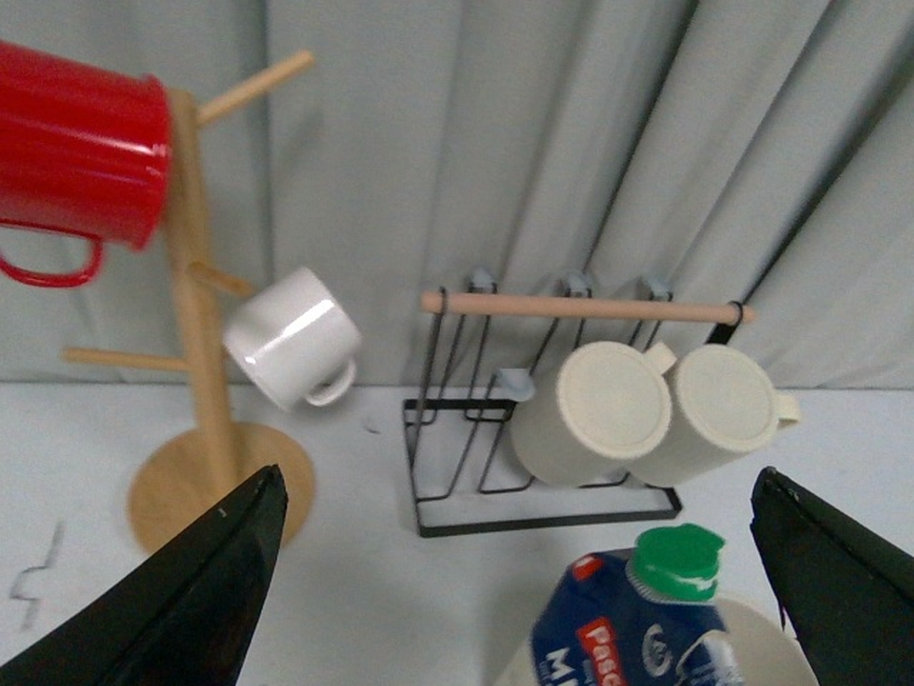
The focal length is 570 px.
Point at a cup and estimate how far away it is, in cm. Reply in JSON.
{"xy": [597, 413], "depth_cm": 33.0}
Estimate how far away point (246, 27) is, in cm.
28.4
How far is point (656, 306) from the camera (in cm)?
39.0
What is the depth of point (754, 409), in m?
0.358
